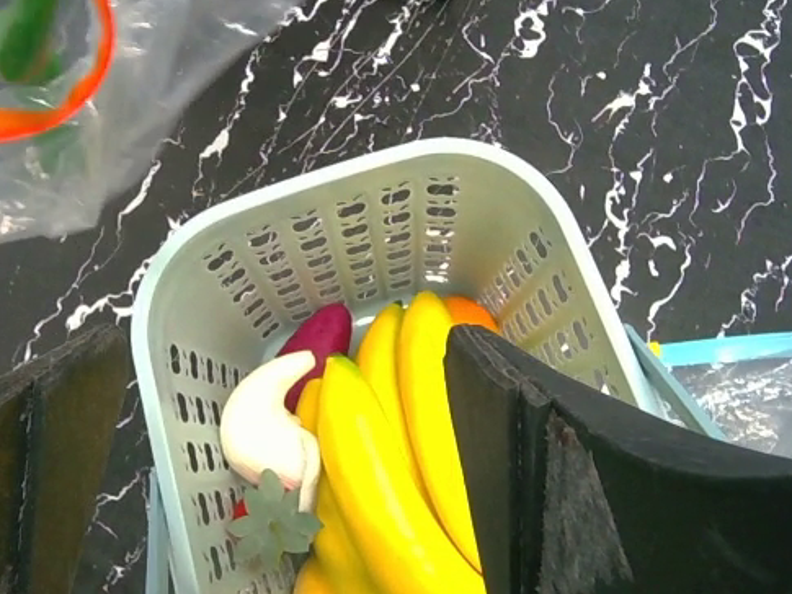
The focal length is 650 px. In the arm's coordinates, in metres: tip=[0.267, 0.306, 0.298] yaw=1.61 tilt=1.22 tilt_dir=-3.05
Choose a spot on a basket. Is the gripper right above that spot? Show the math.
Basket: pixel (444, 216)
Spot straight below the gripper: (350, 412)
Offset right in the picture: about 0.051 m
Offset up in the picture: about 0.096 m
Picture right, in the arm's axes = (cos(yaw), sin(yaw)) = (cos(1.61), sin(1.61)) = (-0.039, 0.999)
Picture up, in the arm's axes = (-sin(yaw), cos(yaw)) = (-0.999, -0.039)
Move = offset right * picture right + offset up * picture up = 0.051 * (-0.039, 0.999) + 0.096 * (-0.999, -0.039) = (-0.098, 0.047) m
Target = tip + move = (0.267, 0.306) + (-0.098, 0.047) = (0.169, 0.353) m
Distance to move = sqrt((-0.098)^2 + 0.047^2) = 0.109 m
Lined up (within 0.02 m)? 0.109 >= 0.02, so no
